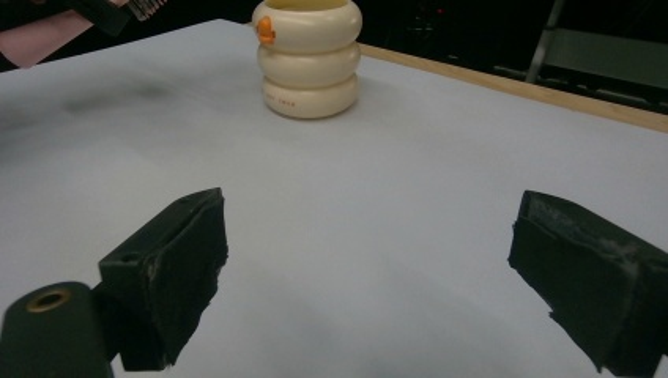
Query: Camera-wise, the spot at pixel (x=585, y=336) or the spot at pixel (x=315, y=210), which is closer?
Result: The spot at pixel (x=585, y=336)
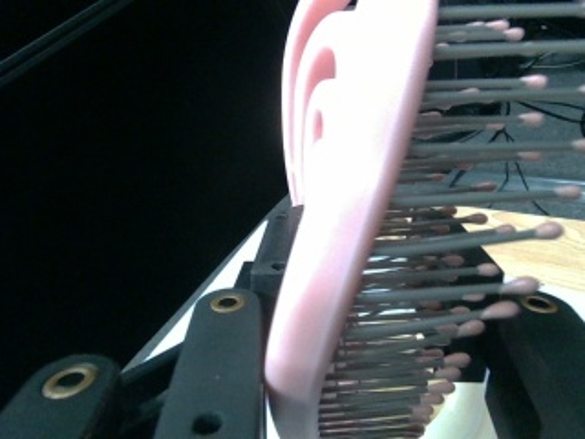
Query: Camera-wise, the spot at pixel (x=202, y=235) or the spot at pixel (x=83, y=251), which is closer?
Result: The spot at pixel (x=83, y=251)
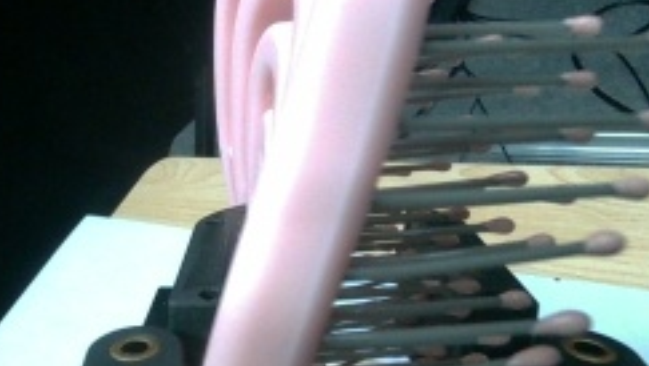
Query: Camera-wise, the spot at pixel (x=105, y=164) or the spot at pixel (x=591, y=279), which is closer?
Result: The spot at pixel (x=591, y=279)
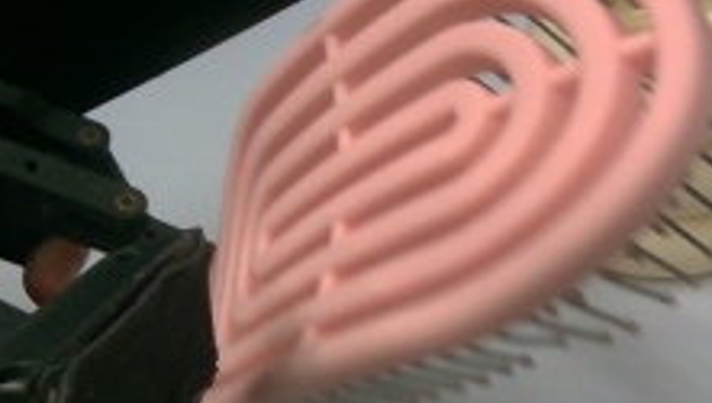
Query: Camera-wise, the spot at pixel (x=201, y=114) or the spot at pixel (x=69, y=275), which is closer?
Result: The spot at pixel (x=69, y=275)
